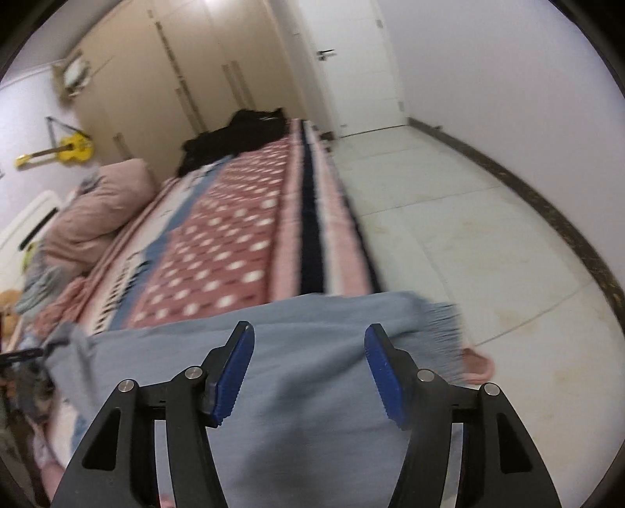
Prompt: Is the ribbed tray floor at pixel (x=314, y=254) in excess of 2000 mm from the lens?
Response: This photo doesn't show any ribbed tray floor.

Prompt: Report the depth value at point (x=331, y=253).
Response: Roughly 285 mm from the viewpoint.

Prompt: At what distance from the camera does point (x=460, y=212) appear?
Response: Close to 999 mm.

